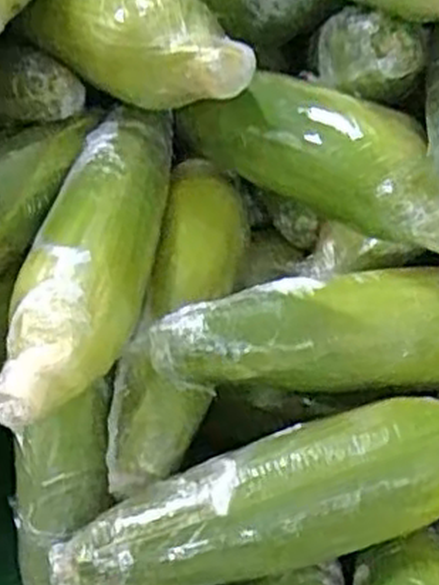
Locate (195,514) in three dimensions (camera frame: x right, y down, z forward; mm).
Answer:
(-11, 99, 378)

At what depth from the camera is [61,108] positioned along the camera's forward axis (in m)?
0.490

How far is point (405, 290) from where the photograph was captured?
0.436 m

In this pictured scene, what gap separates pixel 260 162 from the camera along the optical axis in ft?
1.544

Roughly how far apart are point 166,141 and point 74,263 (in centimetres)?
13.3

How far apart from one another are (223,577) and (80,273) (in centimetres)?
15.4

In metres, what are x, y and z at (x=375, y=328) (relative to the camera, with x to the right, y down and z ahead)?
(0.077, 0.018, 0.423)

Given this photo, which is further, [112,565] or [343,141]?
[343,141]

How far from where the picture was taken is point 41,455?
0.424m

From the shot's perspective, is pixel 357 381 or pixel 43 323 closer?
pixel 43 323

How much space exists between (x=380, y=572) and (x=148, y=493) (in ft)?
0.391

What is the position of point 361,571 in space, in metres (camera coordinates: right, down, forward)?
(0.069, 0.137, 0.417)

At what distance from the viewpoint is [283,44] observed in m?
0.524

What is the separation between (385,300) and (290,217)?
10.3 cm

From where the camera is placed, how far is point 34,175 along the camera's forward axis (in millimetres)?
482

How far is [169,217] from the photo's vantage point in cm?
48.6

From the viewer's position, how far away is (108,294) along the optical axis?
0.400 m

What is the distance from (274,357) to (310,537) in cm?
8.5

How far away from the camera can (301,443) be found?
15.96 inches

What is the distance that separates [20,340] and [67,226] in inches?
2.72

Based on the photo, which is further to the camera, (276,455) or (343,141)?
(343,141)
